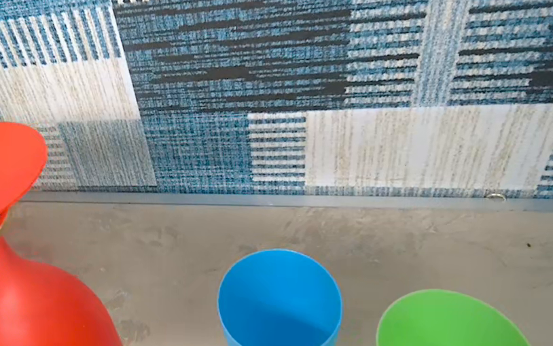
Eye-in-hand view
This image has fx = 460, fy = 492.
1. From where this photo was taken, how far away is the spot at pixel x=513, y=151, in inches?
The spot at pixel x=513, y=151 sits about 23.8 in away.
2. delta depth the spot at pixel x=252, y=173 vs the spot at pixel x=35, y=315, in inches?
About 17.3 in.
3. camera to the spot at pixel x=143, y=83 distance pls
Give it in inches.
Depth: 22.2 in.
4. Checking: how far is the spot at pixel x=513, y=276 from my camera right now, in inches?
I'd say 21.2 in.
5. The spot at pixel x=183, y=129 is how far from the camera, in inches?
The camera is 23.7 in from the spot at pixel x=183, y=129.
6. what is distance of the spot at pixel x=239, y=204 to the camera
Give it in inches.
The camera is 24.4 in from the spot at pixel x=239, y=204.
